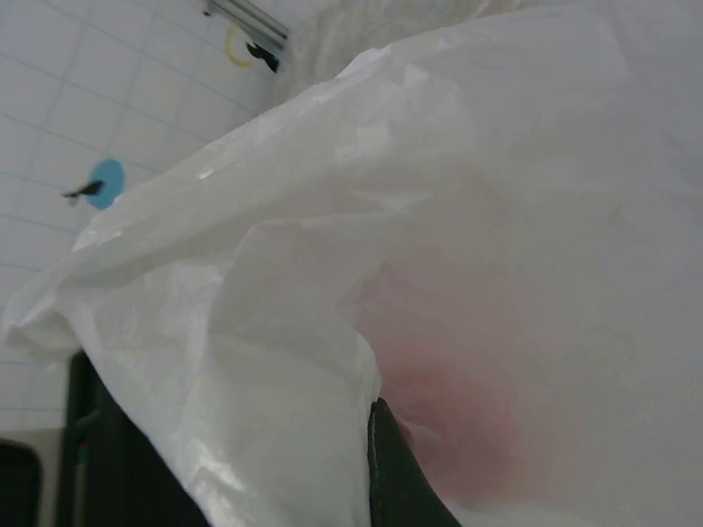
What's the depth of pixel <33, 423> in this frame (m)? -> Estimated at 0.657 meters.
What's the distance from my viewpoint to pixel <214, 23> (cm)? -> Around 75.4 centimeters.
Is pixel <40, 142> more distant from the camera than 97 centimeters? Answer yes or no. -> no
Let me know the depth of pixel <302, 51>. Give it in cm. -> Somewhere near 71.1 centimeters.
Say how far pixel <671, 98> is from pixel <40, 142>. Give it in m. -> It's about 0.751 meters.
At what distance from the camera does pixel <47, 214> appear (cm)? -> Looks like 63.8 centimeters.
